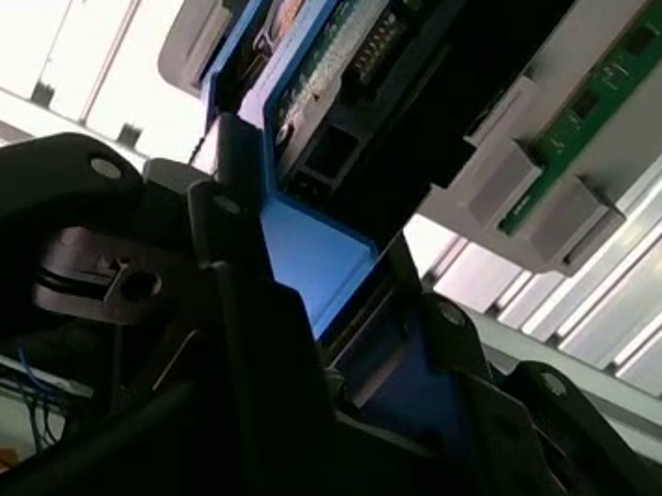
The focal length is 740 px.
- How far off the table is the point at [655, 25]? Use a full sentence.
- Measured up from the table, the point at [655, 25] is at 2.1 centimeters.
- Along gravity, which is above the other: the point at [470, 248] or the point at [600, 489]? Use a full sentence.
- Of the point at [470, 248] and the point at [600, 489], the point at [600, 489] is higher.
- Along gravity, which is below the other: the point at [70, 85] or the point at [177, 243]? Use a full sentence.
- The one that's lower is the point at [70, 85].
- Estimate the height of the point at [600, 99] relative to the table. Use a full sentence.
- Measured up from the table, the point at [600, 99] is at 2.3 centimeters.
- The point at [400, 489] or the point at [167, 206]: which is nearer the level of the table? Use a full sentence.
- The one that's lower is the point at [167, 206].
